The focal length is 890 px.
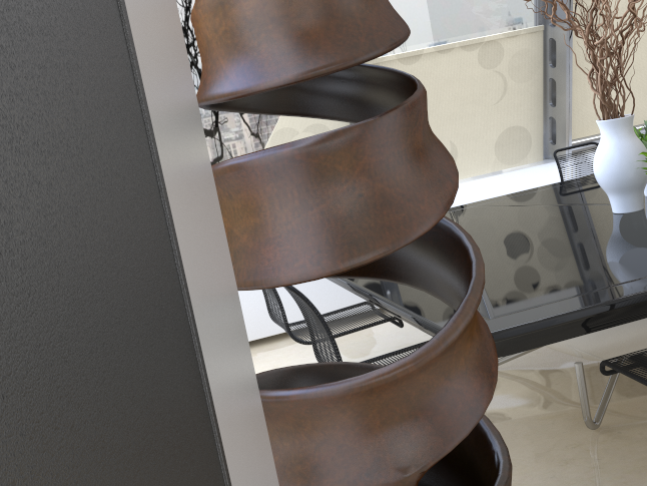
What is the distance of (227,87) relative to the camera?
143cm

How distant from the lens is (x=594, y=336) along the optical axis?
10.6 feet

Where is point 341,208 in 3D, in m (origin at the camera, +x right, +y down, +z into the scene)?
(0.03, -0.05, 1.41)

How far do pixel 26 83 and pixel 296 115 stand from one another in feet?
4.82

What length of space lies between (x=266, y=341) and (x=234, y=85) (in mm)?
4738

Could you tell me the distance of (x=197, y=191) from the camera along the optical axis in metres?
0.84

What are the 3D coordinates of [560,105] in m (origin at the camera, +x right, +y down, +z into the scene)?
(1.73, -1.00, 6.58)

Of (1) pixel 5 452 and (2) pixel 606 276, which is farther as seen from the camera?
(2) pixel 606 276

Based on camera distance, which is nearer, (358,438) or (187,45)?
(358,438)

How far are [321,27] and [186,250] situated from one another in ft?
2.54

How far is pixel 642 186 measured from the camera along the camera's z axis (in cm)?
407

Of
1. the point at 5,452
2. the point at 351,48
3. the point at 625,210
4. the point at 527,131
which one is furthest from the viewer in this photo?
the point at 527,131

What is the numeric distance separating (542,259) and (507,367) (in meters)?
1.27

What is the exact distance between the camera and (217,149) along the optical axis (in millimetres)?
6137

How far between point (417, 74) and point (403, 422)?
5.11 metres

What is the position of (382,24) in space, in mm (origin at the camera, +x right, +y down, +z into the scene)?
(95, -355, 1450)

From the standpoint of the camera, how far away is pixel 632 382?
414 cm

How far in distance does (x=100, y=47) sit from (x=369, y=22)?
103 centimetres

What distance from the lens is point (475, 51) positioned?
6.38m

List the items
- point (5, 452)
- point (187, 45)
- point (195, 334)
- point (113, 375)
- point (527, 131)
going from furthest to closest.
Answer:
point (527, 131) > point (187, 45) > point (195, 334) > point (113, 375) > point (5, 452)

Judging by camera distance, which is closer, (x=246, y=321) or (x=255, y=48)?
(x=255, y=48)

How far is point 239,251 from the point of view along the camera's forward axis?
1.48 m

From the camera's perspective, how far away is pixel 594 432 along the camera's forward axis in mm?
3684
